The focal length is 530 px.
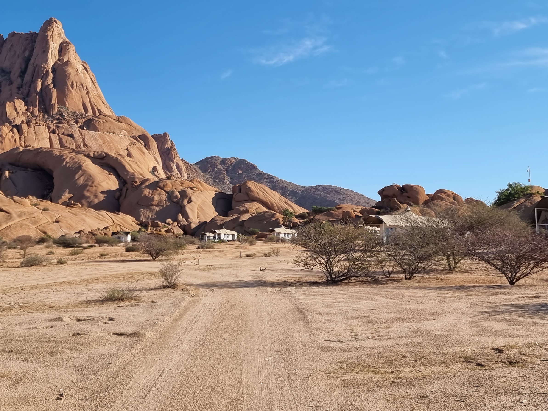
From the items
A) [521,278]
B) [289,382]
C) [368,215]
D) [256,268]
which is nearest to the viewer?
[289,382]

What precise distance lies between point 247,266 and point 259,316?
1760 centimetres

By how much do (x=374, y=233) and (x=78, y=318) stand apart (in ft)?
46.0

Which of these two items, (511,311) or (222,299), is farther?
(222,299)

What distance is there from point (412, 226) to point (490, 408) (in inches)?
787

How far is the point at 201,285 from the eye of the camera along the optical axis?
19058mm

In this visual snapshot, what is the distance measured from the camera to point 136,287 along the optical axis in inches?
707

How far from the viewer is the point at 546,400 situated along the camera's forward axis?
619 centimetres

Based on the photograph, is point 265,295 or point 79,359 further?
point 265,295

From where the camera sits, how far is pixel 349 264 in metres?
20.7

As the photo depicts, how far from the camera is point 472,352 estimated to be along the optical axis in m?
8.59

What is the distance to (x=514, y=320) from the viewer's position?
37.5 ft

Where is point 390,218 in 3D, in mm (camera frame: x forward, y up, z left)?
(50878, -1128, -10729)

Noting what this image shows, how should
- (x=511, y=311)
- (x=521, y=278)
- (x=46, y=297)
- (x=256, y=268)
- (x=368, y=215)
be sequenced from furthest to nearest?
(x=368, y=215)
(x=256, y=268)
(x=521, y=278)
(x=46, y=297)
(x=511, y=311)

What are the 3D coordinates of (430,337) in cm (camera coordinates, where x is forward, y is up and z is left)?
(976, -229, -271)

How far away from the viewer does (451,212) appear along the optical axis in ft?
126

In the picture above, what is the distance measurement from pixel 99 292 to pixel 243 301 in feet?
16.0

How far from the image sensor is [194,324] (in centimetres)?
1099

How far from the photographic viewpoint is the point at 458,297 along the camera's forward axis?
15.5 metres

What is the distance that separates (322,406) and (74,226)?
2244 inches

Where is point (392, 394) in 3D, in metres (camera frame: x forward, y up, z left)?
(6.49, -2.17, -1.35)

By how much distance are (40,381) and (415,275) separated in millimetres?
18875

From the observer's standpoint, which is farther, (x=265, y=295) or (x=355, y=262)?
(x=355, y=262)
